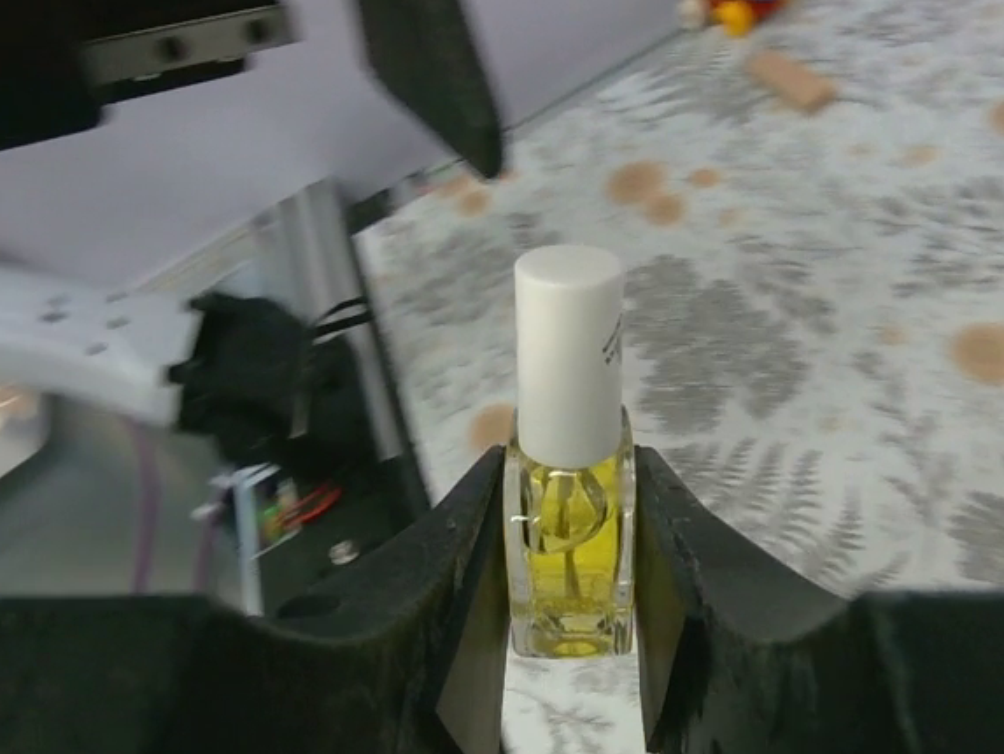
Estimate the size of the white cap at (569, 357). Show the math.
Actual size ≈ 3.3 cm
Endpoints: (569, 246), (569, 467)
Apparent size = 467 − 246 = 221 px
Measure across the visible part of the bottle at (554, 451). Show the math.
Actual size ≈ 1.9 cm
Endpoints: (509, 451), (631, 451)
Apparent size = 631 − 509 = 122 px
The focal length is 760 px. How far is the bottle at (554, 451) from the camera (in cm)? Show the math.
Depth = focal length × actual size / apparent size = 760 × 1.9 / 122 = 11.8 cm
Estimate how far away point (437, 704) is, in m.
0.07
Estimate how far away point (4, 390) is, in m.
0.66
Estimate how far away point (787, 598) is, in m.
0.07
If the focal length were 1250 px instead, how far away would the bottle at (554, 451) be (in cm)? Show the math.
Depth = focal length × actual size / apparent size = 1250 × 1.9 / 122 = 19.5 cm
